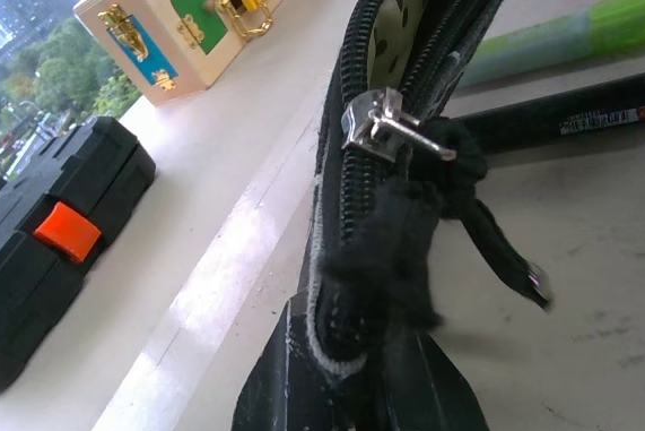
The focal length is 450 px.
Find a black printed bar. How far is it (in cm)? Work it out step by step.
Position in the image: (580, 110)
Endpoints: (556, 94), (566, 136)
Apparent size = √((566 - 556)² + (136 - 94)²) = 43 px
Actual size ≈ 1.5 cm
Distance = focal length · actual size / apparent size = 450 · 1.5 / 43 = 15.7 cm
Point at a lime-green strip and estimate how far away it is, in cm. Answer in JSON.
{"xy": [567, 28], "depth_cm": 18.8}
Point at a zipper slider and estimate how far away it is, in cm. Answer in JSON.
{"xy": [377, 120], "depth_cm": 7.5}
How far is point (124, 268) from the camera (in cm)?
29.2
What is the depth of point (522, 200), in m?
0.16
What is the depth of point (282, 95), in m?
0.33
